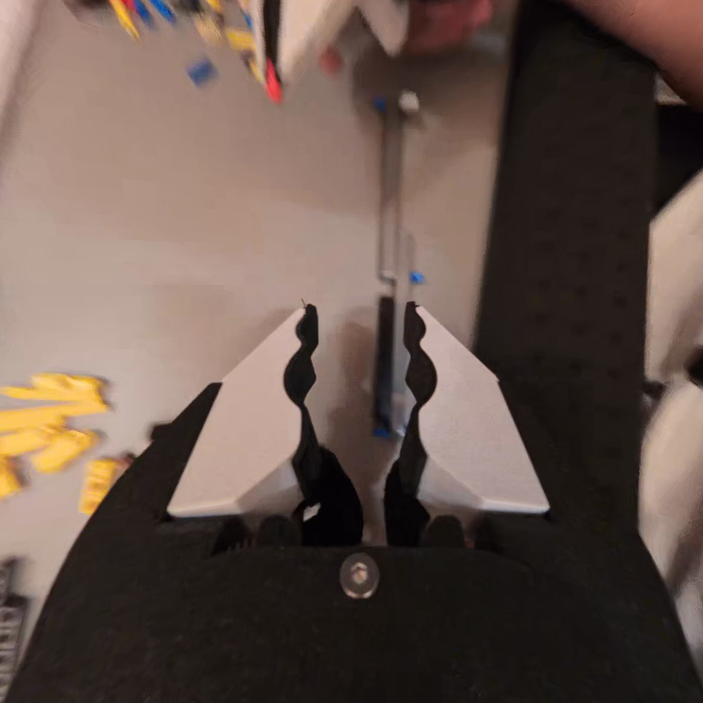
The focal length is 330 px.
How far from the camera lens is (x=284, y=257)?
0.186m

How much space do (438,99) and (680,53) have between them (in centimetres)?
15.4

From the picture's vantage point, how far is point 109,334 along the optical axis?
6.75 inches

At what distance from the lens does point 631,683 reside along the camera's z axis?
3.9cm

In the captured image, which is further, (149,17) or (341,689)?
(149,17)

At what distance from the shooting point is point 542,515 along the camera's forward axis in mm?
61

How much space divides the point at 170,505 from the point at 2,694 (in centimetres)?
17.1

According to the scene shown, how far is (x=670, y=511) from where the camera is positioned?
0.174 metres

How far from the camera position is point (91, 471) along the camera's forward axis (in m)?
0.155

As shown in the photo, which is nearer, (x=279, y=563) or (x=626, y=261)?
(x=279, y=563)

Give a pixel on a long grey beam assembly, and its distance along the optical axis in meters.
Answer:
[390, 195], 0.191 meters

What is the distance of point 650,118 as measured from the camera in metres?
0.198

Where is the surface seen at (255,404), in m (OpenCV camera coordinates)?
(-0.025, 0.014, 0.088)

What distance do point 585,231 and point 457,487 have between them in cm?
19.0

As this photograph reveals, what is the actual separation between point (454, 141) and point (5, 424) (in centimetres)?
28.6

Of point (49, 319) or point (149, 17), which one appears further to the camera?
point (149, 17)

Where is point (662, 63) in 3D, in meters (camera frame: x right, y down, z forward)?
(0.208, -0.192, 0.206)

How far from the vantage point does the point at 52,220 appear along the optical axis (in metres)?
0.177
